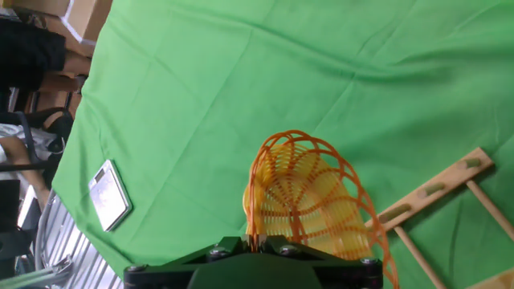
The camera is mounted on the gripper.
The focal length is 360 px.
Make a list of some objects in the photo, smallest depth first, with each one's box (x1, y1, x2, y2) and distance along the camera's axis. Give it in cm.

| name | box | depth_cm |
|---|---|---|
| wooden rack | [378, 148, 514, 289] | 38.7 |
| white digital scale | [88, 160, 132, 231] | 77.9 |

